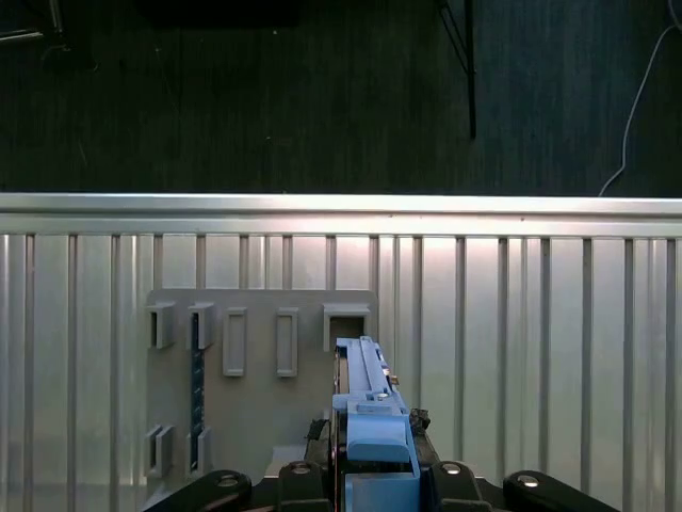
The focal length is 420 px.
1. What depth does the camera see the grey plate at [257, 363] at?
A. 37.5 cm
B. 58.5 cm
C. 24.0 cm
A. 37.5 cm
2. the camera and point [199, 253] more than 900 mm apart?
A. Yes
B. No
B. No
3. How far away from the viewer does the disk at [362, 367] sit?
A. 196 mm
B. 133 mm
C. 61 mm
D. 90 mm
A. 196 mm
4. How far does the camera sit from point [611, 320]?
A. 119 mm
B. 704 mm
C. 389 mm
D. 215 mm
C. 389 mm
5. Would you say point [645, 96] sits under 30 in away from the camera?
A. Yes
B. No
B. No
